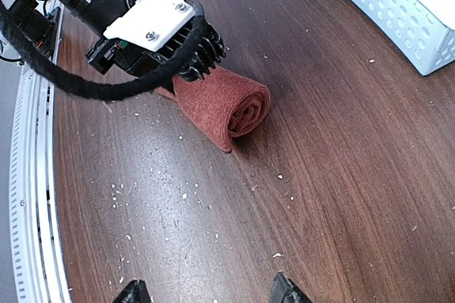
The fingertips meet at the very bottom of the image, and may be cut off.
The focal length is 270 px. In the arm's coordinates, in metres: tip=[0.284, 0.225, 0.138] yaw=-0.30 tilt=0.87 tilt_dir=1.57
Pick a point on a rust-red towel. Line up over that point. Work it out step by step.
Rust-red towel: pixel (227, 104)
Going straight down, the gripper lands at: (261, 273)
Offset right in the image ≈ -0.008 m
Offset up in the image ≈ 0.127 m
Image right, in the arm's axes = (cos(yaw), sin(yaw)) = (cos(-0.30), sin(-0.30)) = (0.955, -0.296)
Image up, in the arm's axes = (-sin(yaw), cos(yaw)) = (0.296, 0.955)
Move = offset right * image right + offset up * image up = -0.008 * (0.955, -0.296) + 0.127 * (0.296, 0.955) = (0.030, 0.124) m
Target = tip + move = (0.284, 0.225) + (0.030, 0.124) = (0.314, 0.349) m
Distance to move = sqrt(0.030^2 + 0.124^2) = 0.128 m
Already lined up (within 0.02 m)? 0.128 >= 0.02, so no
